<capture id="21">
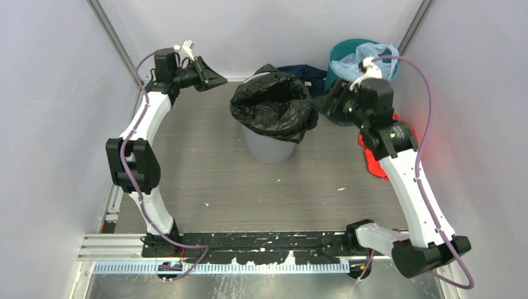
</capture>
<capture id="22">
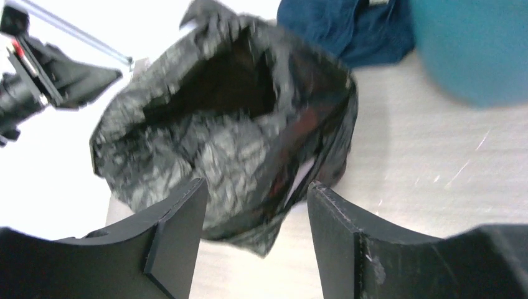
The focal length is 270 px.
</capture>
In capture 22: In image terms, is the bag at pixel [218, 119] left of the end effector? Yes.
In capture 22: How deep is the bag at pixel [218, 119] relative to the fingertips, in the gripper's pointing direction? ~147 mm.
